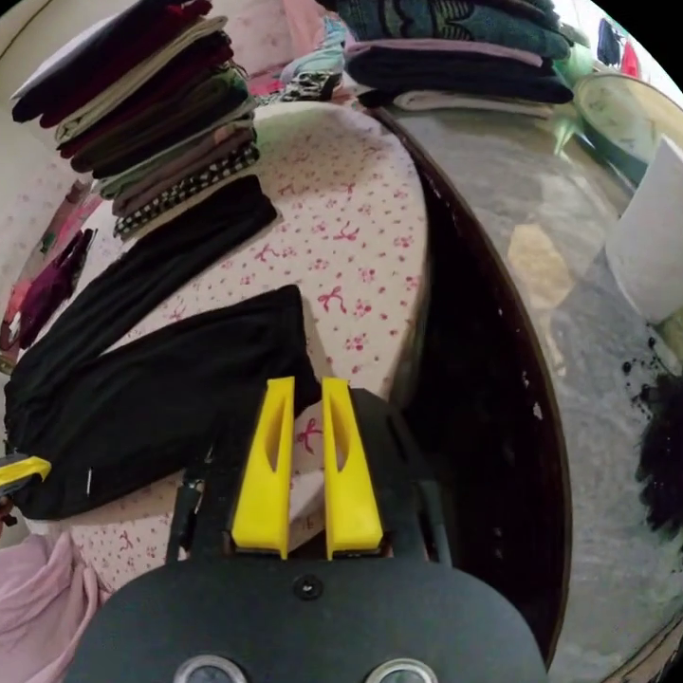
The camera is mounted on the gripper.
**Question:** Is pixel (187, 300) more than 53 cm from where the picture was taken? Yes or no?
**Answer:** No.

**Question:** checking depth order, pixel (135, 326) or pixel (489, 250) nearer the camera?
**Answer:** pixel (489, 250)

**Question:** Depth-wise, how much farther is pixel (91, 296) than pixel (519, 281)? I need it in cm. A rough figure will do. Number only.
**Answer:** 21

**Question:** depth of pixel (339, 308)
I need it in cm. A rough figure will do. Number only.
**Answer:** 28

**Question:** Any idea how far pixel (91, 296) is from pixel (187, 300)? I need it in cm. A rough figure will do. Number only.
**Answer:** 35

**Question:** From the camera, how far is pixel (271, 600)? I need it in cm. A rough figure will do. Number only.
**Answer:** 3

